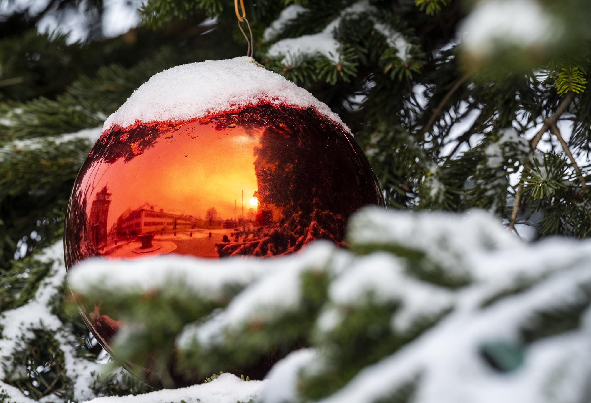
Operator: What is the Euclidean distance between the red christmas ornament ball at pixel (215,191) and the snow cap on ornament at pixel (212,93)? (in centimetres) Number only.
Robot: 8.0
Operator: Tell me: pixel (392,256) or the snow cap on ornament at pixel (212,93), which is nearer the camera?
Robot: pixel (392,256)
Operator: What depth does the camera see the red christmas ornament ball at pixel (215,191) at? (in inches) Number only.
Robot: 19.7
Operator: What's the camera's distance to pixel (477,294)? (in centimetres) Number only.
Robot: 34.9
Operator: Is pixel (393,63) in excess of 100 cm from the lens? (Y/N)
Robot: N
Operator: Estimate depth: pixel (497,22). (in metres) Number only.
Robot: 0.364
